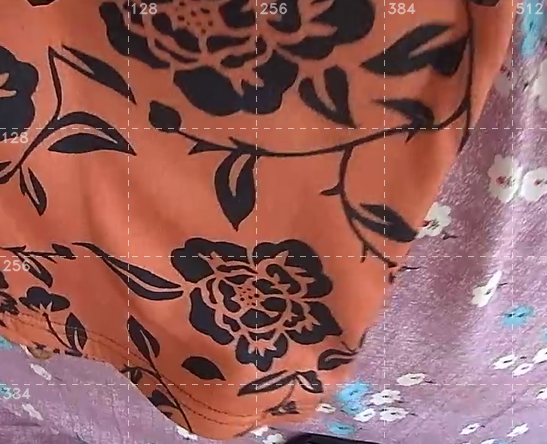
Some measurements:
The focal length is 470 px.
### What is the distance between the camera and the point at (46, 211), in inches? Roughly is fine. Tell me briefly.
It's about 7 in away.

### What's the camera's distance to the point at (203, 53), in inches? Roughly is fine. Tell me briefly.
The point at (203, 53) sits about 5 in away.

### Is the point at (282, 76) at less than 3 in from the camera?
no

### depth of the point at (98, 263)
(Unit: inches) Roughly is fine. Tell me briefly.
7 in or so.

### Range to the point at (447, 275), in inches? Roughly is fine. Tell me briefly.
9 in or so.

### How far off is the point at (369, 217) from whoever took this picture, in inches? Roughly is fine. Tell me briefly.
Somewhere near 6 in.

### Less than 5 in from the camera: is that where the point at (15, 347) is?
no

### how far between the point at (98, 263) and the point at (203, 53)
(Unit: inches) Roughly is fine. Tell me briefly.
Around 4 in, point to point.

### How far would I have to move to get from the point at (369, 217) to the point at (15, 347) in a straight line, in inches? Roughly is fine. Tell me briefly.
About 12 in.

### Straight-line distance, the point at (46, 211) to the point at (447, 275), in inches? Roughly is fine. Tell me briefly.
Around 7 in, point to point.

